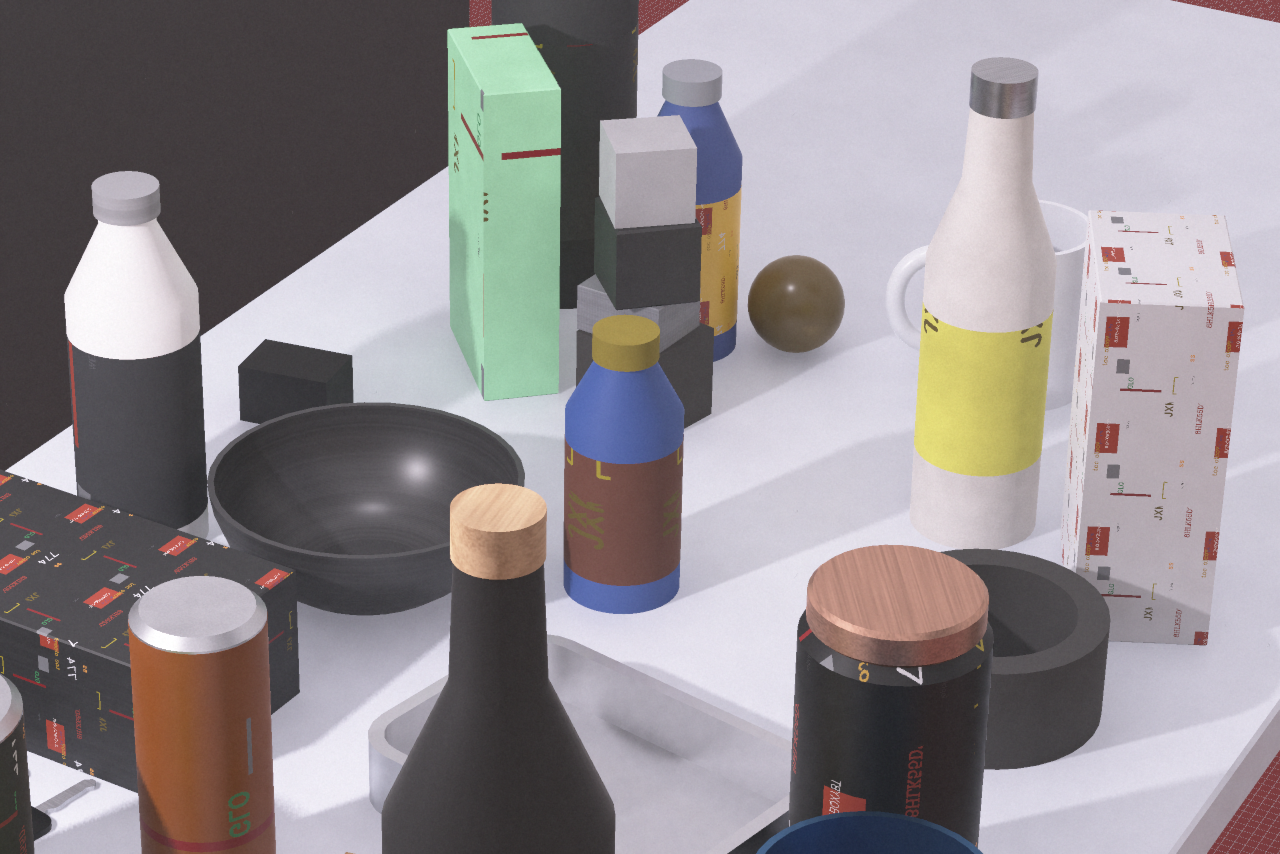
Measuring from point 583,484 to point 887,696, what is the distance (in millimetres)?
298

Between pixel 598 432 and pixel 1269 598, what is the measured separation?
1.062ft

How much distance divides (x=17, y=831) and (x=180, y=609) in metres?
0.10

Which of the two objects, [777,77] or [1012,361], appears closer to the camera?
[1012,361]

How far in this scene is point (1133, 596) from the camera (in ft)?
5.27

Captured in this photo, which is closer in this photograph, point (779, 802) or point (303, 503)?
point (779, 802)

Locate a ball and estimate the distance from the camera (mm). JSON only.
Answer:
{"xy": [796, 303], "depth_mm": 1828}

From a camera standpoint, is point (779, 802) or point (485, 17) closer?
point (779, 802)

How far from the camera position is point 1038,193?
2037 millimetres

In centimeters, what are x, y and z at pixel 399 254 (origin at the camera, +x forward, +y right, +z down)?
(195.2, -13.1, -9.4)

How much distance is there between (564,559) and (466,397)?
192 millimetres

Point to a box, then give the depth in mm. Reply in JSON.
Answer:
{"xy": [504, 210], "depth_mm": 1758}

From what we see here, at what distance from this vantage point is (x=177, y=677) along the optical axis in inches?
53.54

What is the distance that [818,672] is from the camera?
1.36 m

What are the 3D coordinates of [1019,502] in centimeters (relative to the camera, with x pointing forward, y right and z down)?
(168.1, 17.8, 3.5)

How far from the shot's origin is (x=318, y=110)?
2.43 metres

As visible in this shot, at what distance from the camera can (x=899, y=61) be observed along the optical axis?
220.1cm

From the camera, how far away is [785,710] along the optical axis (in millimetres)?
1563

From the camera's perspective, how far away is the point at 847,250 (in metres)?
1.97
